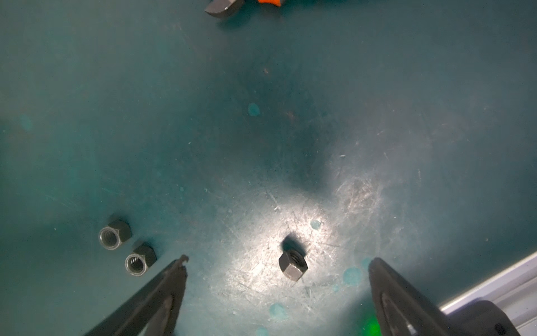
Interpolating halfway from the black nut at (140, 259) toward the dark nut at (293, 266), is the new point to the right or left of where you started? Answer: right
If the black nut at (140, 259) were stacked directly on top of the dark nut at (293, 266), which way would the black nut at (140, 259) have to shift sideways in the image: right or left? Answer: right
